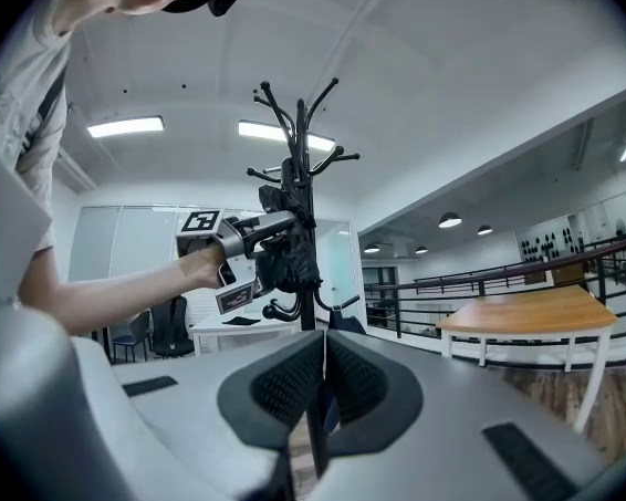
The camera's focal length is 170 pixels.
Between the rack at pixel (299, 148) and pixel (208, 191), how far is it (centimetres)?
318.0 cm
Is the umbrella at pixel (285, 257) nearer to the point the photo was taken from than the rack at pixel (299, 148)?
Yes
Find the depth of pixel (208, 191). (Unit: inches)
110.2 in
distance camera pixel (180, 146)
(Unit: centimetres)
247.1 cm
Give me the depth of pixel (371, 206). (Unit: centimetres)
323.5 cm
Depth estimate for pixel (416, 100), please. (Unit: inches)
74.5 in
